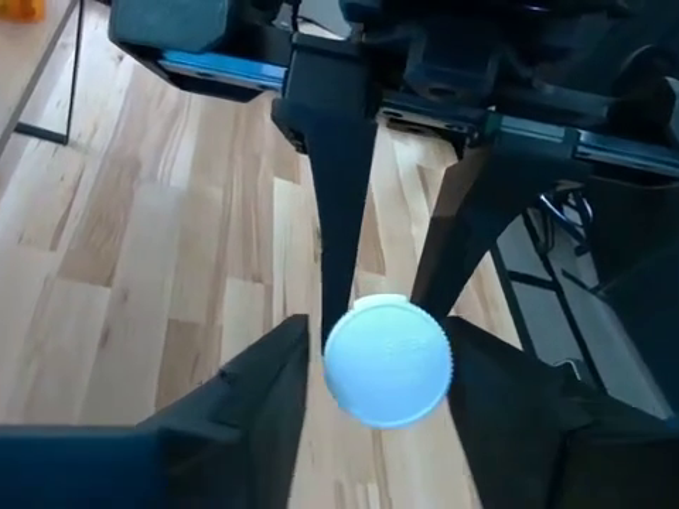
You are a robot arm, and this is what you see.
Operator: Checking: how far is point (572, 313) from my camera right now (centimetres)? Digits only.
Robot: 225.4
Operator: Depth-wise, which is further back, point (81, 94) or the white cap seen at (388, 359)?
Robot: point (81, 94)
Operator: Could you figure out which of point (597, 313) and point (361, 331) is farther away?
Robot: point (597, 313)
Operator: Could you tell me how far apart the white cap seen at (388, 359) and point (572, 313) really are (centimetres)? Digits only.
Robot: 246.0
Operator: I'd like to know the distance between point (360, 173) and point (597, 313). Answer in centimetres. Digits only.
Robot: 261.8
